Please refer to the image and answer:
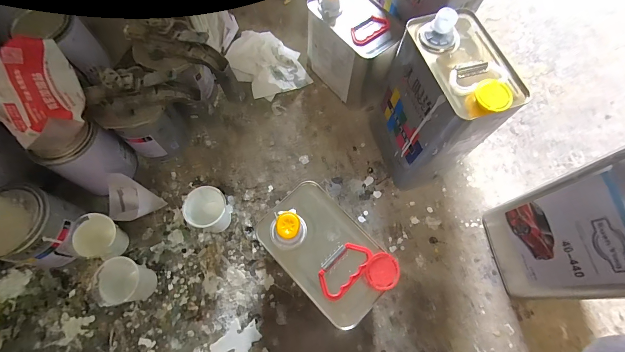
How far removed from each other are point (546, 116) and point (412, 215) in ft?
1.277

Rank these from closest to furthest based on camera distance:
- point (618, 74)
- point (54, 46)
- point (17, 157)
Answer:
point (54, 46)
point (17, 157)
point (618, 74)

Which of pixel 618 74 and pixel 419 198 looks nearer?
pixel 419 198

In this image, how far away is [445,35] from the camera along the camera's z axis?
1.343 ft

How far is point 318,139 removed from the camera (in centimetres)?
64.3

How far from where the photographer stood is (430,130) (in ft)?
1.433

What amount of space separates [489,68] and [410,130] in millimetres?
136

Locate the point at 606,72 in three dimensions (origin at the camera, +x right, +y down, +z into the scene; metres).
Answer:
(0.667, -0.234, 0.702)

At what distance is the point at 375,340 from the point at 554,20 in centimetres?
90.2

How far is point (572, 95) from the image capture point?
682 mm

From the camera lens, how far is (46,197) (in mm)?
459

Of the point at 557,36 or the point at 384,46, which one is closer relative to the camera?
the point at 384,46

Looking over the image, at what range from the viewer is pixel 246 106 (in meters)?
0.672

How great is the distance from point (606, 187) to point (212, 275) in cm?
56.6

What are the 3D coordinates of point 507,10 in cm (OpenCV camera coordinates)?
(52.0, -44.0, 82.5)

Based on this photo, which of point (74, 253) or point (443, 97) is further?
point (74, 253)

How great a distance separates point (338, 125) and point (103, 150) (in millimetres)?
436

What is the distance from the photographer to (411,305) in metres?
0.532

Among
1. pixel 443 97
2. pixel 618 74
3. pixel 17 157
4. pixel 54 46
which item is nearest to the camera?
pixel 443 97

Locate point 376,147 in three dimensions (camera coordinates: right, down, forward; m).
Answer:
(0.132, -0.058, 0.641)

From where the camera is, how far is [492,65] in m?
0.402

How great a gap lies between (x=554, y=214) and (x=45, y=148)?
0.745 meters

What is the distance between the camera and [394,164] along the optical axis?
2.045ft
